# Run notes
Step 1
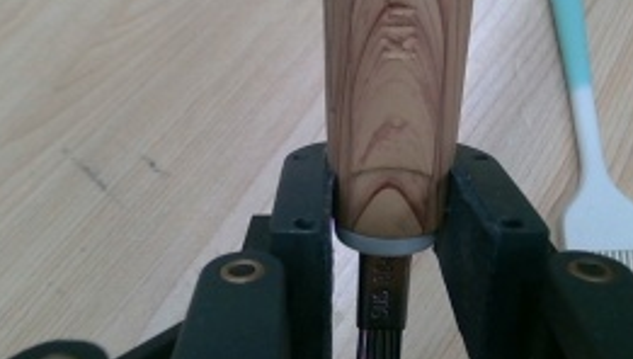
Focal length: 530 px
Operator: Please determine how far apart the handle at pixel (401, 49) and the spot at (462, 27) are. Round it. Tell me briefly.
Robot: Just about 1 centimeter.
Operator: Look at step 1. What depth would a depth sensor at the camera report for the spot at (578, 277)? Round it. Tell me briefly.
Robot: Maybe 7 centimeters.
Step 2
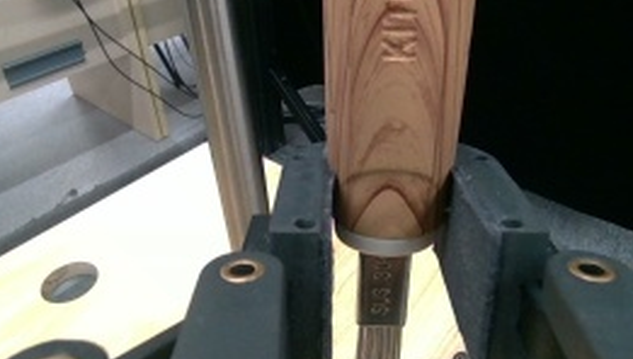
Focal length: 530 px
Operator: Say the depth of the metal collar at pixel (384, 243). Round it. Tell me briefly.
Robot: 10 centimeters, roughly.
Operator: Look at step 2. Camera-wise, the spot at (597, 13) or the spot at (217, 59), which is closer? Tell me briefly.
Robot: Closer: the spot at (217, 59)
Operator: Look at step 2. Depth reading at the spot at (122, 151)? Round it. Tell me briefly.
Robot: Approximately 169 centimeters.
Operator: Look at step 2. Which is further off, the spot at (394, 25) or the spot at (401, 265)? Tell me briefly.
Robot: That would be the spot at (401, 265).
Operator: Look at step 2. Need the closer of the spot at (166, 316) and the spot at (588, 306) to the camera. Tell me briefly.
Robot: Closer: the spot at (588, 306)
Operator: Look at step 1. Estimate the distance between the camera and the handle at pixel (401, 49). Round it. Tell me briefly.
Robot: It's roughly 8 centimeters from the lens.
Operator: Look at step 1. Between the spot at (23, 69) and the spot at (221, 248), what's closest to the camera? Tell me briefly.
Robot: The spot at (221, 248) is closer.
